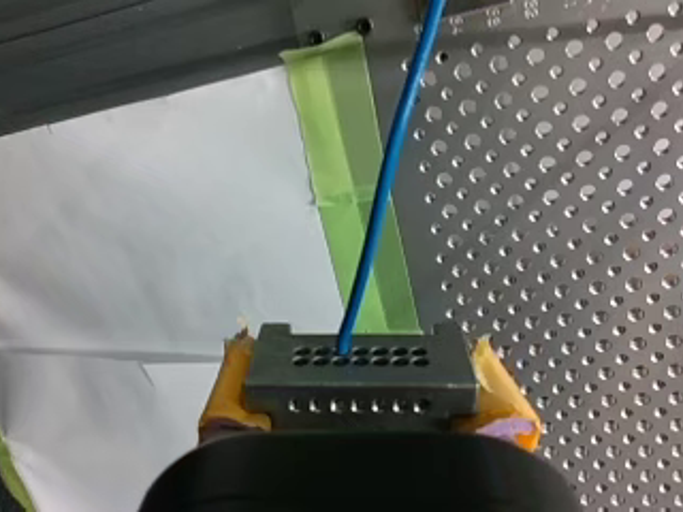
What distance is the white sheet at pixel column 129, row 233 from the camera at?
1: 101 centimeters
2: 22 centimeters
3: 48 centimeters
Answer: 3
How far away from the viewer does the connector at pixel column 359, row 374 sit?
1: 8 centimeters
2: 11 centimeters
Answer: 2
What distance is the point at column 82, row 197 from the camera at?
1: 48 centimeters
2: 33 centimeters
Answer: 1
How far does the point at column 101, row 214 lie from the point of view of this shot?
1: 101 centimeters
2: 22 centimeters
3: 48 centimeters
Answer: 3
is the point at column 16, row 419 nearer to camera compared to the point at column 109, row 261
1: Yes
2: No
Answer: 2
